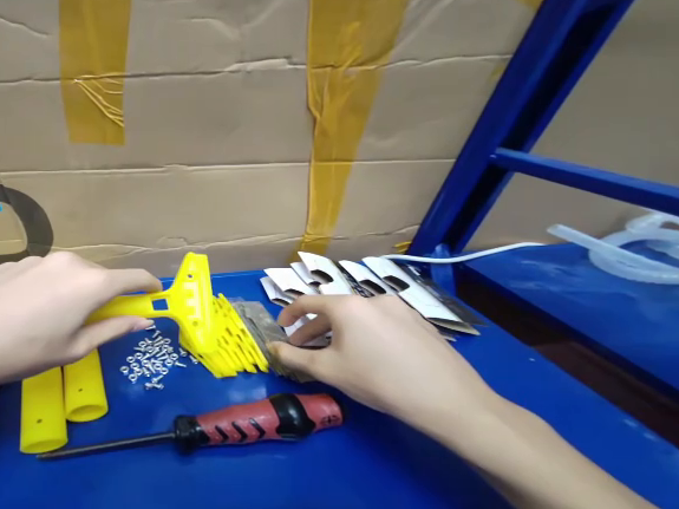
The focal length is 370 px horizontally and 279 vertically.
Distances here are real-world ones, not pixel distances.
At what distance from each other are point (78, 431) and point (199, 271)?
16.6 cm

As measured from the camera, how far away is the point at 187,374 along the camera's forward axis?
0.933ft

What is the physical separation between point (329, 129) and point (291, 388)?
0.288 m

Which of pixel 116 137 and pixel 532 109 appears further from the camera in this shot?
pixel 532 109

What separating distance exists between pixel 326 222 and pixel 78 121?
0.286 metres

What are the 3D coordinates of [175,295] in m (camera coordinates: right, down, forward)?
(-0.109, 0.041, 0.250)

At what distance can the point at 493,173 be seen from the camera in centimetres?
44.9

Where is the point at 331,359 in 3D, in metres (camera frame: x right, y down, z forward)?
(-0.006, 0.087, 0.260)

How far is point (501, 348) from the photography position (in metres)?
0.417

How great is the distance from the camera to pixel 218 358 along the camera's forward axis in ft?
0.962

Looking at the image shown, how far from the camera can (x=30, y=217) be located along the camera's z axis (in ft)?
0.864

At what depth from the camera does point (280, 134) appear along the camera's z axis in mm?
332

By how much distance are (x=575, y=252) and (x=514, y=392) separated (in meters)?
0.331

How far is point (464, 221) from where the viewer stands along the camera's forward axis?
50.4 centimetres

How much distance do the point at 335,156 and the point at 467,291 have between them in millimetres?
278

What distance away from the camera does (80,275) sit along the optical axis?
0.508 feet

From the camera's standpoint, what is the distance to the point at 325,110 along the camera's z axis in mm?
335

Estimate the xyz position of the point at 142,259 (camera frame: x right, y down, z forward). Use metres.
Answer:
(-0.194, 0.009, 0.355)

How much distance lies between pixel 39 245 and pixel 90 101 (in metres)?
0.190

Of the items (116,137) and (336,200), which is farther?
(336,200)
